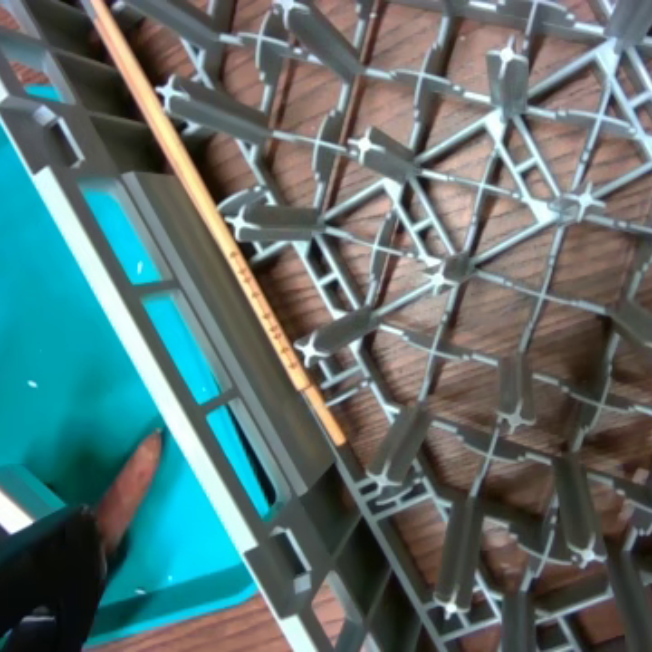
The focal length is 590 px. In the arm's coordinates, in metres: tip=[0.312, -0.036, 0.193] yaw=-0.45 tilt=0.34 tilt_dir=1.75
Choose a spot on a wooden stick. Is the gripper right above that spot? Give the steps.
Wooden stick: pixel (124, 60)
Spot straight below the gripper: (462, 333)
Offset right in the image: about -0.165 m
Offset up in the image: about 0.129 m
Image right, in the arm's axes = (cos(yaw), sin(yaw)) = (cos(-0.45), sin(-0.45)) = (0.900, -0.435)
Image up, in the arm's axes = (-sin(yaw), cos(yaw)) = (0.435, 0.900)
Move = offset right * image right + offset up * image up = -0.165 * (0.900, -0.435) + 0.129 * (0.435, 0.900) = (-0.092, 0.188) m
New position = tip + move = (0.312, -0.036) + (-0.092, 0.188) = (0.220, 0.152) m
Length of the move = sqrt((-0.092)^2 + 0.188^2) = 0.209 m
Lined up (within 0.02 m)? 0.209 >= 0.02, so no
